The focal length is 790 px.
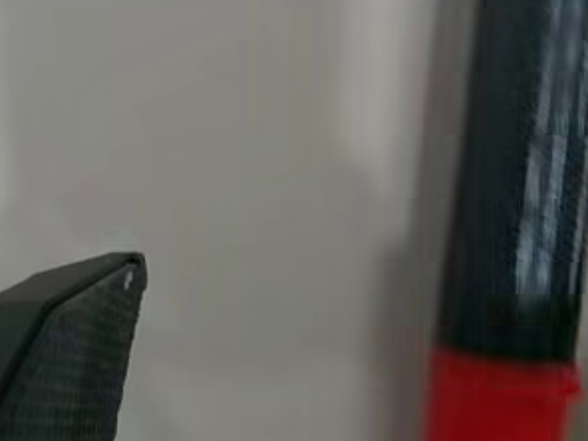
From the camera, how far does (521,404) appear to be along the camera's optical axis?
0.090 metres

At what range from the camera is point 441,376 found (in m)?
0.096

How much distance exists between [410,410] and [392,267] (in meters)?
0.020

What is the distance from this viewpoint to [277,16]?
0.374 ft

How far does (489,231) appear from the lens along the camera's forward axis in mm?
92

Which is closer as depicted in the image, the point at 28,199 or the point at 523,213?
the point at 523,213

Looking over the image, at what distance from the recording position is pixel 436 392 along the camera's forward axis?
0.319ft

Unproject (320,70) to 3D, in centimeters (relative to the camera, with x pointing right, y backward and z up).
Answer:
(0.4, -11.2, 2.1)

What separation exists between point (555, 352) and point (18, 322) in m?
0.059

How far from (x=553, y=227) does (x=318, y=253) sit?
35 millimetres

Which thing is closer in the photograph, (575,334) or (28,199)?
(575,334)

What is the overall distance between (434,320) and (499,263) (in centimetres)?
1.9

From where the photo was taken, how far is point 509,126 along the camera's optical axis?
0.090m

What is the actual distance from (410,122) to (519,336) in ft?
0.111

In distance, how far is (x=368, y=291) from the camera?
109 mm

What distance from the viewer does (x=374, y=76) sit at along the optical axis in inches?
4.30

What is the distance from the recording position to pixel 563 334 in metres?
0.090

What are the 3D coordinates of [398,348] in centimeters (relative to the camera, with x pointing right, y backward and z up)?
(1.4, -10.8, -1.8)

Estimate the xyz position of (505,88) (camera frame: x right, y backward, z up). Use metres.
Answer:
(0.025, -0.090, 0.016)

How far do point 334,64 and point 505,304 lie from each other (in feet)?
0.140
